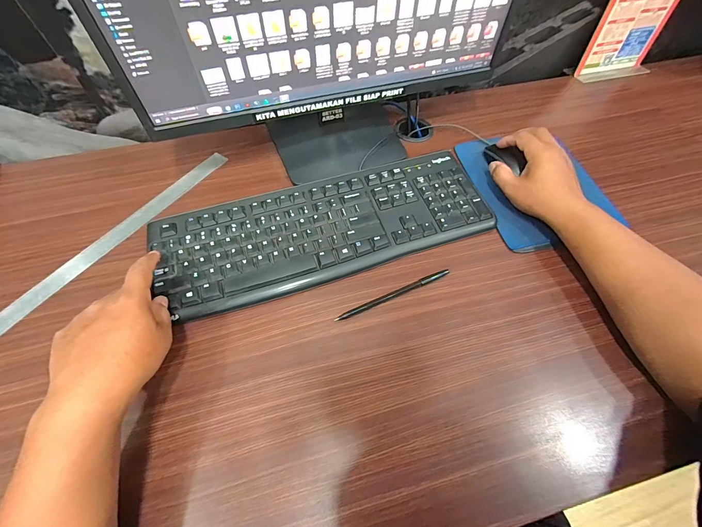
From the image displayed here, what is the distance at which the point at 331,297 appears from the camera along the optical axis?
376 mm

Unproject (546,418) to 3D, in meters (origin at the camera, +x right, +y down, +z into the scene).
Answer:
(0.196, 0.155, 0.315)

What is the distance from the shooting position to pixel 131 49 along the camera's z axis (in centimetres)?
32.5

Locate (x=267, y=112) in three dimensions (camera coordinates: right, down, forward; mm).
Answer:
(-112, -202, 423)

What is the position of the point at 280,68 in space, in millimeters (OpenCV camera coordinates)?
(-86, -238, 386)

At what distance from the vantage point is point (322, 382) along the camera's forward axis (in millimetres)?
327

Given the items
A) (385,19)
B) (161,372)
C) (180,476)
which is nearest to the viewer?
(180,476)

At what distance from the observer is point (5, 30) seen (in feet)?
1.255

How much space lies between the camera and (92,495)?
0.219m

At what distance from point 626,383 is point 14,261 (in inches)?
29.15

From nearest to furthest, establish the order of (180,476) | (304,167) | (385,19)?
(180,476), (385,19), (304,167)

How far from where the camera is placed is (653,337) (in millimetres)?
315

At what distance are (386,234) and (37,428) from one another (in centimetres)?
35.6

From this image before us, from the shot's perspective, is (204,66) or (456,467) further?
(204,66)

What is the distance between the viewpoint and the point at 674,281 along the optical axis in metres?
0.311

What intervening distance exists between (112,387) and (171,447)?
96 millimetres

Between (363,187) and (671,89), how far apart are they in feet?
2.239

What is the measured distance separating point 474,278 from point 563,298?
4.22 inches

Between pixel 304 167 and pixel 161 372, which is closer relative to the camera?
pixel 161 372

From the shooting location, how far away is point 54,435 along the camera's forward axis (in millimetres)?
215

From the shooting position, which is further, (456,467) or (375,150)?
(375,150)

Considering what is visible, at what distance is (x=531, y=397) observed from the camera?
0.326 meters

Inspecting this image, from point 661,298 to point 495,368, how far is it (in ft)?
0.563
